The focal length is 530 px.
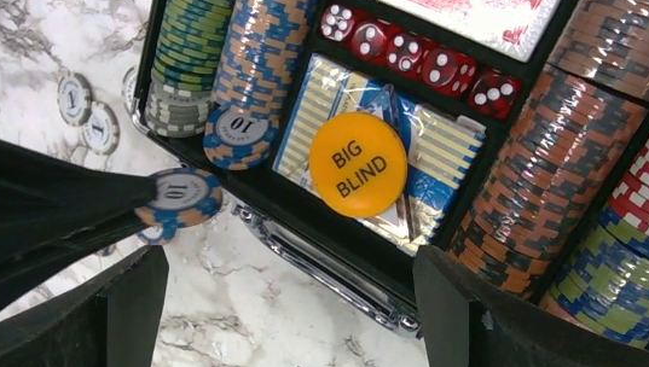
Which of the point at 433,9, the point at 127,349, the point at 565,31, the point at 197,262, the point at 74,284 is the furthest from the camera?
the point at 74,284

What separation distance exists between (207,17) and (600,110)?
0.183 meters

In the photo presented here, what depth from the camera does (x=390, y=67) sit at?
23.5 centimetres

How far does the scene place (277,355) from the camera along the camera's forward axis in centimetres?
34.1

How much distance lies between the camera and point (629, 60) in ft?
0.575

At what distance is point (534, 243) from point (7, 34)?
0.426 metres

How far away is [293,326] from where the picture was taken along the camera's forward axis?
12.95 inches

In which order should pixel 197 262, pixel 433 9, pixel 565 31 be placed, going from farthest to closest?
pixel 197 262, pixel 433 9, pixel 565 31

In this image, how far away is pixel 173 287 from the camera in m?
0.378

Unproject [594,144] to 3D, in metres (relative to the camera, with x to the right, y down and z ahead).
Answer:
(0.095, -0.014, 0.186)

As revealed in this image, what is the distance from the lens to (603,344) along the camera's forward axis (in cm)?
7.9

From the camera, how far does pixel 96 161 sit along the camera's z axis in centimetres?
39.4

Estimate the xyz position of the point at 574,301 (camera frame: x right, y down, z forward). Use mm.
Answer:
(95, 45, 200)

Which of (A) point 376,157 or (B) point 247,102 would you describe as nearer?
(A) point 376,157

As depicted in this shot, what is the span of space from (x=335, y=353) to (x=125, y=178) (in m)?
0.166

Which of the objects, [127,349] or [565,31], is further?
[565,31]

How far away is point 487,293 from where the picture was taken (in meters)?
0.105

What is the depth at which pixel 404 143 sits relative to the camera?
0.238 m

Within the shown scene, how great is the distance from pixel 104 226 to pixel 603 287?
197 mm

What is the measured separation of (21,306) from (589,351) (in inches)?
20.26

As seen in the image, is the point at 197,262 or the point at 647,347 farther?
the point at 197,262

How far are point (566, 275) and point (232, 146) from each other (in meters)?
0.167

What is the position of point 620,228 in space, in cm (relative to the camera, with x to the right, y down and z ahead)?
(10.5, 1.6, 18.8)
